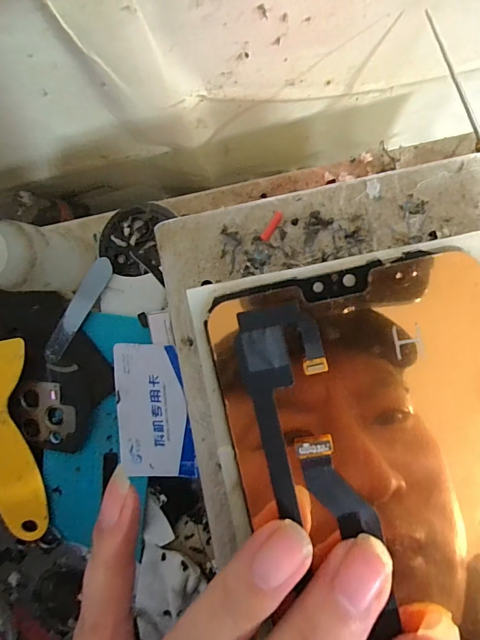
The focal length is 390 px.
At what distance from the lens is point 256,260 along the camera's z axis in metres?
0.160

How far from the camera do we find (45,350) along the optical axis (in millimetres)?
240

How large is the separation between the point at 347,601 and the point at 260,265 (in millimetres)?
114

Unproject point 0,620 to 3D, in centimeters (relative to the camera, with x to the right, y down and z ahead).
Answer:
(-17.8, 22.3, 28.2)

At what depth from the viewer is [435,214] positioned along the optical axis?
0.149 m

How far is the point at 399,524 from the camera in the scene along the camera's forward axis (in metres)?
0.203

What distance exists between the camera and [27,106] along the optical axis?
0.228 metres

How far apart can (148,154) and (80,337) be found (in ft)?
0.516

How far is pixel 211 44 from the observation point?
20.1 centimetres

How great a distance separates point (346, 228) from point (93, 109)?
0.602 feet

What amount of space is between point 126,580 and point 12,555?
203 millimetres

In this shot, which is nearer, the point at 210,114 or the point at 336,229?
the point at 336,229

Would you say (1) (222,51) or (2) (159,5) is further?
(1) (222,51)

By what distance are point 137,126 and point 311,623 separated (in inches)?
10.91

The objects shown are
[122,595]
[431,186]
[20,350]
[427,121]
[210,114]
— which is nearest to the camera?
[122,595]

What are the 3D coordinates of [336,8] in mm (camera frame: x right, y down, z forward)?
(47, -151, 190)

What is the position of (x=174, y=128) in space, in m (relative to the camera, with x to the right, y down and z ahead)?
(-0.045, -0.132, 0.267)

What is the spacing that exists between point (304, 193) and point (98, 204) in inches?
11.06

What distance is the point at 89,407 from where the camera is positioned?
243 mm

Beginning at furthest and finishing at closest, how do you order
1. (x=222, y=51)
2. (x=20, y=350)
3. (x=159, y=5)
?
1. (x=20, y=350)
2. (x=222, y=51)
3. (x=159, y=5)

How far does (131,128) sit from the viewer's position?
26.5 cm

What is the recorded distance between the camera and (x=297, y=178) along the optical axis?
0.748ft

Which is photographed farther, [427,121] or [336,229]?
[427,121]
